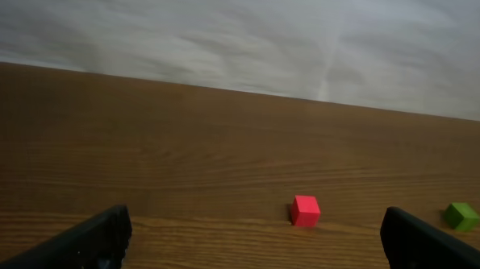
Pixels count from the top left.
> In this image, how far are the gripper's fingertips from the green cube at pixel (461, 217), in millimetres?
386 millimetres
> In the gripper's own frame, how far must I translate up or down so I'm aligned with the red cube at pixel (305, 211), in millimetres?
down 149 millimetres
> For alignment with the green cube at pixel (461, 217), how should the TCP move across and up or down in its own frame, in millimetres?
right 275 millimetres / down 189 millimetres
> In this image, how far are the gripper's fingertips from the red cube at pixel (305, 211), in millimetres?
225 millimetres
